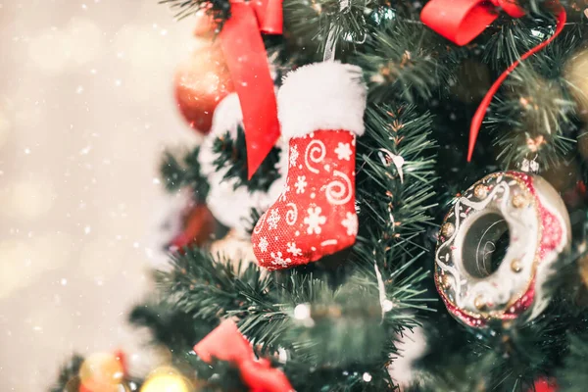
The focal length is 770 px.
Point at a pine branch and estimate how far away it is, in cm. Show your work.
Pixel: (390, 183)
Endpoints: (390, 244), (396, 107)
Span in pixels = sqrt((396 - 390)^2 + (244 - 107)^2) = 137 px
Physical span ≈ 8.0 cm
Distance = focal length * physical span / span in pixels = 770 * 8.0 / 137 = 45.0 cm
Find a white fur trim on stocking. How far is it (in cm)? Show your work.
Pixel: (321, 99)
Endpoints: (278, 110), (366, 89)
Span in pixels = sqrt((366 - 278)^2 + (110 - 89)^2) = 90 px
Physical span ≈ 5.6 cm
Distance = focal length * physical span / span in pixels = 770 * 5.6 / 90 = 47.9 cm
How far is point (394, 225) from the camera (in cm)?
44.5
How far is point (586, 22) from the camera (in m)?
0.438
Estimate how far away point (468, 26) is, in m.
0.427
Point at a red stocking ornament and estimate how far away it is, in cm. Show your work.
Pixel: (316, 168)
Endpoints: (294, 266), (335, 62)
Span in pixels = sqrt((335 - 294)^2 + (266 - 62)^2) = 208 px
Physical span ≈ 13.0 cm
Distance = focal length * physical span / span in pixels = 770 * 13.0 / 208 = 48.1 cm
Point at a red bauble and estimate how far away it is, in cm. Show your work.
Pixel: (202, 85)
Endpoints: (194, 128), (211, 42)
Span in pixels = sqrt((211 - 194)^2 + (128 - 42)^2) = 88 px
Physical span ≈ 6.8 cm
Distance = focal length * physical span / span in pixels = 770 * 6.8 / 88 = 59.5 cm
